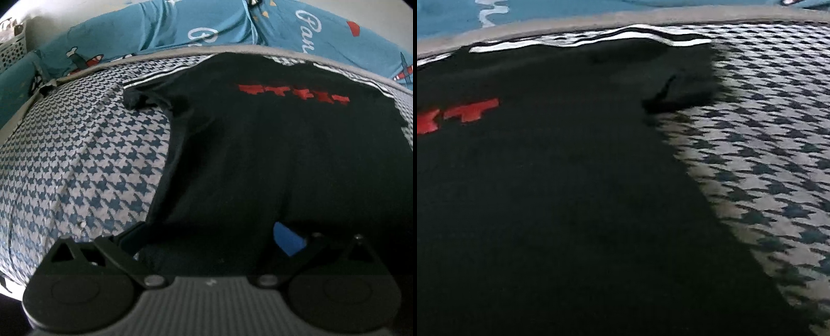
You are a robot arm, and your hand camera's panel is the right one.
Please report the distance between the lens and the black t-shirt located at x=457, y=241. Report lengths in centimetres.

23.5 centimetres.

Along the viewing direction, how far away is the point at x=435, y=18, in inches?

21.2 inches.

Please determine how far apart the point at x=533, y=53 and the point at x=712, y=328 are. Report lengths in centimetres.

35.6 centimetres.

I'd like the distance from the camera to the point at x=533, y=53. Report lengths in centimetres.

45.9 centimetres.

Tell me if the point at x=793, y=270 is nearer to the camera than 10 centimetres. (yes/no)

No.

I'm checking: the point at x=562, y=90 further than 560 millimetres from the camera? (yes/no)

No.

